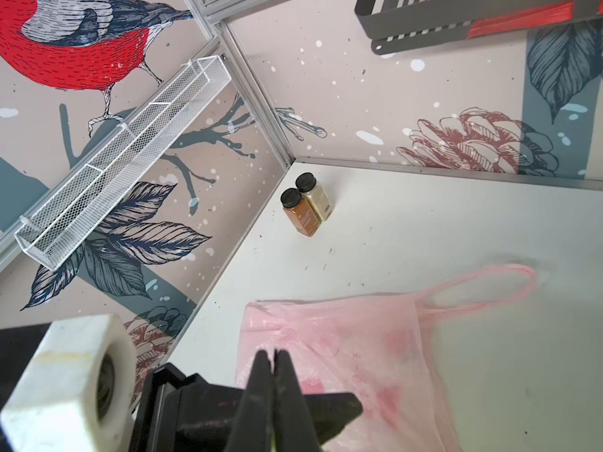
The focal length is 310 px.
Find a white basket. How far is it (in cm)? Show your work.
Position in the image: (57, 227)
Endpoints: (28, 255), (213, 56)
Apparent size = √((213 − 28)² + (255 − 56)²) = 272 px
Physical size ≈ 45.2 cm
Distance from the camera = focal length × physical size / apparent size = 310 × 45.2 / 272 = 51.5 cm
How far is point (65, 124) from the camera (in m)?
0.531
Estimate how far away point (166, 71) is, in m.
0.648
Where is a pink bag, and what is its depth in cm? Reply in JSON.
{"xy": [356, 342], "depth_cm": 48.5}
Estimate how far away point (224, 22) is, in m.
0.689
